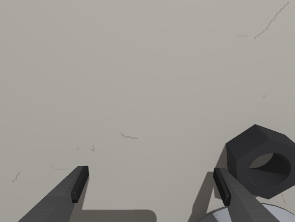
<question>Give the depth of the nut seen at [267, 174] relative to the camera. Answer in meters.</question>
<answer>Roughly 0.10 m from the viewpoint.</answer>
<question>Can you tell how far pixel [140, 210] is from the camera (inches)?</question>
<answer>About 5 in.</answer>
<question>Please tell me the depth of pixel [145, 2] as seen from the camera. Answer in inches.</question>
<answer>Close to 3 in.</answer>
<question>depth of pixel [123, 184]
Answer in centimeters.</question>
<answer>It's 11 cm away.</answer>
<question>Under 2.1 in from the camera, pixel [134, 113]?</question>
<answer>no</answer>
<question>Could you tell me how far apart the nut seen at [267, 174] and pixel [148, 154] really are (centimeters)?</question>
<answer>About 5 cm apart.</answer>
